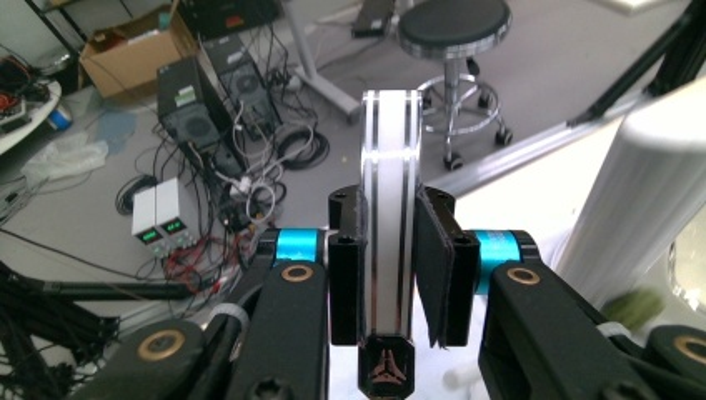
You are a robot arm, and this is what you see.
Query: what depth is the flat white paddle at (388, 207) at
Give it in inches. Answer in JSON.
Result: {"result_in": 3.8}
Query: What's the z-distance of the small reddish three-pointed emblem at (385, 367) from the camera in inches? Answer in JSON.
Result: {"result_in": 3.5}
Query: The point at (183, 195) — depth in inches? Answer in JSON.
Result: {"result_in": 51.3}
